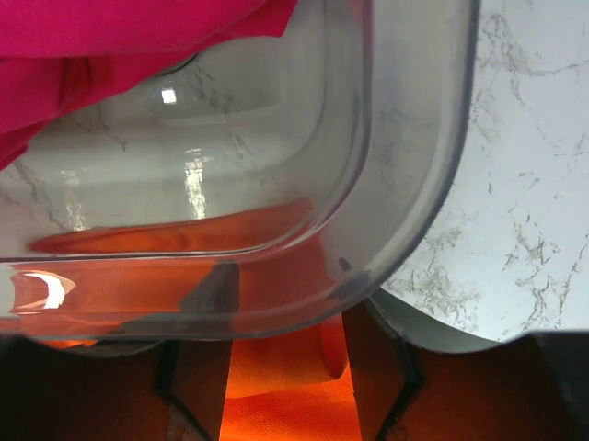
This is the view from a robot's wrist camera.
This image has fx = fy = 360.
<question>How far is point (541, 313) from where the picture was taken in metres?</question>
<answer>0.16 metres</answer>
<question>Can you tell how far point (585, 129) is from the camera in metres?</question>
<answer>0.14 metres</answer>
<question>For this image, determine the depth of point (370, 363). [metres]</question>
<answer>0.09 metres</answer>
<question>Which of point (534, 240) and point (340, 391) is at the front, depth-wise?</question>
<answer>point (534, 240)</answer>
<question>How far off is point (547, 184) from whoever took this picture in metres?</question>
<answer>0.14 metres</answer>
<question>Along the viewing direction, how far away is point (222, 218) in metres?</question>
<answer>0.16 metres</answer>
